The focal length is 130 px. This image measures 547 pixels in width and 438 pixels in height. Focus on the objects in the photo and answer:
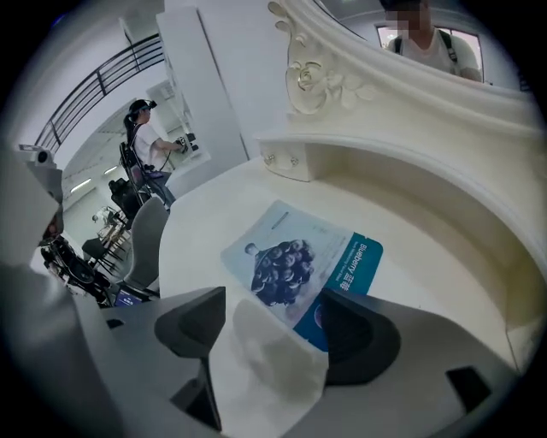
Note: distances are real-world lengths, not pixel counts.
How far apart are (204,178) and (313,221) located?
0.909 meters

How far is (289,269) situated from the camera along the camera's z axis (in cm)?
12.3

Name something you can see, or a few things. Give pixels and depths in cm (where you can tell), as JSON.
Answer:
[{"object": "raised back ledge", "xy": [409, 171]}, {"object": "blueberry packet", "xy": [298, 257], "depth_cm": 13.0}]

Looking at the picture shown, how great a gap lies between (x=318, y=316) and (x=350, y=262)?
0.059 m

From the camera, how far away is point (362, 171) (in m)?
0.212

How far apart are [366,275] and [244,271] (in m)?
0.123

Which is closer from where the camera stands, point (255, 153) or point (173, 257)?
point (173, 257)

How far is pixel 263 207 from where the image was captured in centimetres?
21.0

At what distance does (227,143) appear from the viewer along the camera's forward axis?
773mm

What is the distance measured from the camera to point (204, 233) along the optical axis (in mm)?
203

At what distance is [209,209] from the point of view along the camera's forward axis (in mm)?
258

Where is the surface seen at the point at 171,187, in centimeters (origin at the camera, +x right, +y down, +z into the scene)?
(-68.8, -24.6, 74.2)

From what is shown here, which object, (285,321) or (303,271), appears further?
(303,271)

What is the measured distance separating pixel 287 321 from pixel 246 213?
0.536 ft

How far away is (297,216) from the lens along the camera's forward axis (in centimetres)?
17.4

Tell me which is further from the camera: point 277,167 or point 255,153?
point 255,153

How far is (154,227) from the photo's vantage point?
0.459 m

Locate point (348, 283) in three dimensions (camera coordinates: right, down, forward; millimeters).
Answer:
(68, 53, 99)
